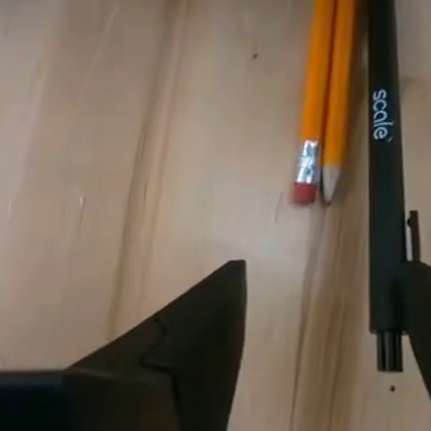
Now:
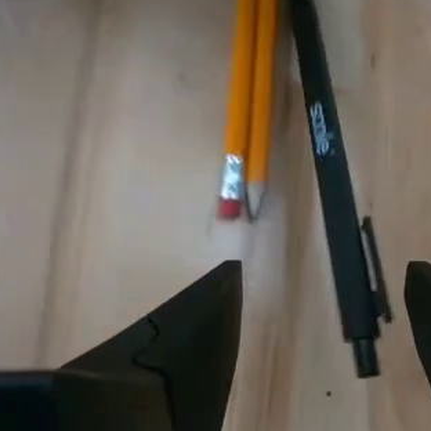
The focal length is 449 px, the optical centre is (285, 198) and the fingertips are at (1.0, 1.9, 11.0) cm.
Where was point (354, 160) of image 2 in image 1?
[423, 150]
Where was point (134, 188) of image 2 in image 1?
[207, 169]
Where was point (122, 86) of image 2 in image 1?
[196, 65]
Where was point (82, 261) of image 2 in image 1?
[153, 241]
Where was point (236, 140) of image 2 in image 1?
[313, 123]
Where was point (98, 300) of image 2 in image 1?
[168, 279]
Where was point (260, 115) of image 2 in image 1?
[338, 99]
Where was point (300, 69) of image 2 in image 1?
[368, 55]
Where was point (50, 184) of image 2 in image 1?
[125, 162]
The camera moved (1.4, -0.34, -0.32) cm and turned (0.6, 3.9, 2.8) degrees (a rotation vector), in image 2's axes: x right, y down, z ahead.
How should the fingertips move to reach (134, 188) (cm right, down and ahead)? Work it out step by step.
Match in image 1: (207, 169)
Lens distortion: small
Corrected for the turn = (207, 169) rotated by (-0.6, -3.9, -2.8) degrees = (174, 178)
Shift in x = 174 - 134 = 40 px
Pixels from centre = 174 - 285 = -111 px
Depth = (focal length * move right - pixels from centre * move ahead) / shift = (449 * 1.4 - (-111) * (-0.32)) / 40 = (628.6 - 35.52) / 40 = 593.08 / 40 = 14.8 cm
Right of the camera = (x - centre x) * depth / focal length = (134 - 285) * 14.8 / 449 = -5.0 cm
Down from the camera = (y - centre y) * depth / focal length = (188 - 198) * 14.8 / 449 = -0.3 cm
Offset = (right, down, depth) - fingertips = (-5.0, -0.3, 14.8) - (1.0, 1.9, 11.0) = (-6.0, -2.2, 3.8) cm
Between the fingers? no
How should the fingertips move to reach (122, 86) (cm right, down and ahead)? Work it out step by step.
Match in image 1: (196, 65)
Lens distortion: small
Corrected for the turn = (196, 65) rotated by (-0.6, -3.9, -2.8) degrees = (158, 73)
Shift in x = 158 - 122 = 36 px
Pixels from centre = 158 - 285 = -127 px
Depth = (focal length * move right - pixels from centre * move ahead) / shift = (449 * 1.4 - (-127) * (-0.32)) / 36 = (628.6 - 40.64) / 36 = 587.96 / 36 = 16.3 cm
Right of the camera = (x - centre x) * depth / focal length = (122 - 285) * 16.3 / 449 = -5.9 cm
Down from the camera = (y - centre y) * depth / focal length = (86 - 198) * 16.3 / 449 = -4.1 cm
Offset = (right, down, depth) - fingertips = (-5.9, -4.1, 16.3) - (1.0, 1.9, 11.0) = (-6.9, -6.0, 5.3) cm
Between the fingers? no
